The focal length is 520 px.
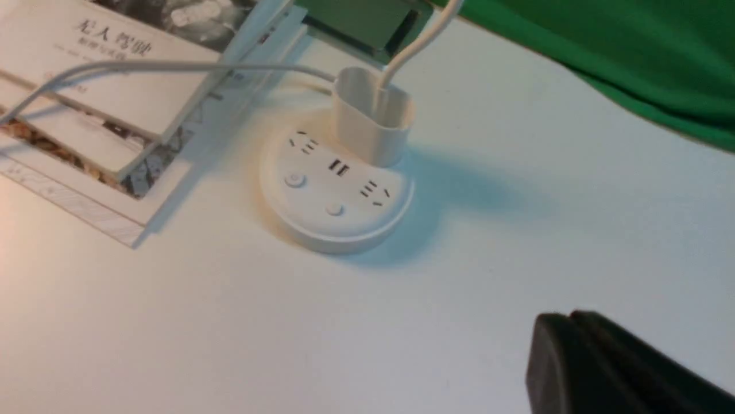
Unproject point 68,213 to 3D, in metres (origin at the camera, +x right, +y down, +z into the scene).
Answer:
(-0.242, 0.001, 0.424)

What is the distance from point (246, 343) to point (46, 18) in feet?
1.112

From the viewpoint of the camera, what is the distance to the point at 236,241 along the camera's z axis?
43.0cm

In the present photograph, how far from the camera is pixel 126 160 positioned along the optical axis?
0.425 meters

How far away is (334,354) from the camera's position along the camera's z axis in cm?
40.0

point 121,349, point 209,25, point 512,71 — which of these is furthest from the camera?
point 512,71

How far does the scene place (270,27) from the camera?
1.708ft

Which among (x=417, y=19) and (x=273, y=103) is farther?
(x=417, y=19)

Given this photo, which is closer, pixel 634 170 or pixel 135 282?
pixel 135 282

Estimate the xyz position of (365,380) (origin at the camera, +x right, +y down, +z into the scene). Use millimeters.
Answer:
(-2, 127, 395)

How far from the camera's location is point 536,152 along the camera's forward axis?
0.513 metres

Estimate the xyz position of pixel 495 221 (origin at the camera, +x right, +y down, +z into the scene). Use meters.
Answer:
(0.116, 0.009, 0.472)

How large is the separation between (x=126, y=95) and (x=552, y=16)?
41.9cm

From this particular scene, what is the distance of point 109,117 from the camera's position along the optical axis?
431 millimetres

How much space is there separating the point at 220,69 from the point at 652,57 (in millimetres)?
422

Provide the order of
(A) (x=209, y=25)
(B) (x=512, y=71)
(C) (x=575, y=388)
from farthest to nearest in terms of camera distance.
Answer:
1. (B) (x=512, y=71)
2. (A) (x=209, y=25)
3. (C) (x=575, y=388)

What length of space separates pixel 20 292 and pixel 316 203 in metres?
0.230

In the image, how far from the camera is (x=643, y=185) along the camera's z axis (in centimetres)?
51.3

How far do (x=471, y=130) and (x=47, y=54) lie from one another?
15.20 inches

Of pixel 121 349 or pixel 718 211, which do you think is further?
pixel 718 211

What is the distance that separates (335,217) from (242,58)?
0.194 metres

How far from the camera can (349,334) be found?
40.9 centimetres

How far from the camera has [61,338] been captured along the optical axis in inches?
14.95
